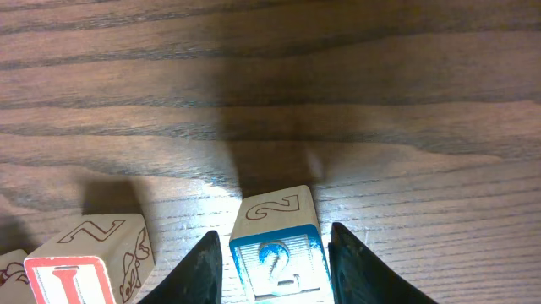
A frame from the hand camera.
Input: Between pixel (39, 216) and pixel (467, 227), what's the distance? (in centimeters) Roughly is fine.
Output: 19
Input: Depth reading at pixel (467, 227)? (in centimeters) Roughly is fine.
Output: 12
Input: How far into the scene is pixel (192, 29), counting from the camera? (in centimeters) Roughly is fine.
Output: 10
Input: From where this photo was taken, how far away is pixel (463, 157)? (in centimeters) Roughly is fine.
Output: 11
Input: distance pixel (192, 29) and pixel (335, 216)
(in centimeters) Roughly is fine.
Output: 9
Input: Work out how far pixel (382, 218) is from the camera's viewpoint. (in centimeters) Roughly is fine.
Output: 12
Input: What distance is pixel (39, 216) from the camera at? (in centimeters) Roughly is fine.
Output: 12
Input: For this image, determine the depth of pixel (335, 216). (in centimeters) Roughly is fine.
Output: 12
